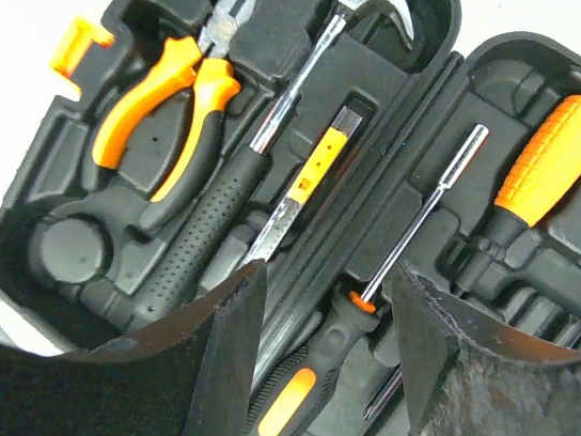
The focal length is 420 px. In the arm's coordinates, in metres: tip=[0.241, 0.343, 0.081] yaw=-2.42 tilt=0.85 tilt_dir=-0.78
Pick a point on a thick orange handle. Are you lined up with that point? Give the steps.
Thick orange handle: at (564, 145)
Going straight down, the gripper lands at: (337, 254)
Error right in the picture ≈ 0.102 m
Error up in the picture ≈ 0.049 m
Picture right, in the arm's axes = (cos(yaw), sin(yaw)) = (cos(-2.42), sin(-2.42)) = (-0.751, -0.661)
Picture up, in the arm's axes = (-sin(yaw), cos(yaw)) = (0.661, -0.751)
Move = error right * picture right + error up * picture up = 0.102 * (-0.751, -0.661) + 0.049 * (0.661, -0.751) = (-0.044, -0.104) m
New position = tip + move = (0.241, 0.343) + (-0.044, -0.104) = (0.197, 0.239) m
Length of the move = sqrt((-0.044)^2 + (-0.104)^2) = 0.113 m
Lined up (within 0.02 m)? 0.113 >= 0.02, so no
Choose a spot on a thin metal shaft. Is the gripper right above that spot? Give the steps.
Thin metal shaft: at (469, 148)
Going straight down, the gripper lands at: (337, 254)
Error right in the picture ≈ 0.062 m
Error up in the picture ≈ 0.049 m
Picture right, in the arm's axes = (cos(yaw), sin(yaw)) = (cos(-2.42), sin(-2.42)) = (-0.751, -0.661)
Picture up, in the arm's axes = (-sin(yaw), cos(yaw)) = (0.661, -0.751)
Move = error right * picture right + error up * picture up = 0.062 * (-0.751, -0.661) + 0.049 * (0.661, -0.751) = (-0.014, -0.078) m
New position = tip + move = (0.241, 0.343) + (-0.014, -0.078) = (0.227, 0.265) m
Length of the move = sqrt((-0.014)^2 + (-0.078)^2) = 0.079 m
Lined up (within 0.02 m)? 0.079 >= 0.02, so no
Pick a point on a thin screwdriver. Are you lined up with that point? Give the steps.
Thin screwdriver: at (298, 389)
Going straight down, the gripper lands at: (337, 254)
Error right in the picture ≈ -0.019 m
Error up in the picture ≈ -0.064 m
Picture right, in the arm's axes = (cos(yaw), sin(yaw)) = (cos(-2.42), sin(-2.42)) = (-0.751, -0.661)
Picture up, in the arm's axes = (-sin(yaw), cos(yaw)) = (0.661, -0.751)
Move = error right * picture right + error up * picture up = -0.019 * (-0.751, -0.661) + (-0.064) * (0.661, -0.751) = (-0.028, 0.061) m
New position = tip + move = (0.241, 0.343) + (-0.028, 0.061) = (0.213, 0.404) m
Length of the move = sqrt((-0.028)^2 + 0.061^2) = 0.067 m
Lined up (within 0.02 m)? 0.067 >= 0.02, so no
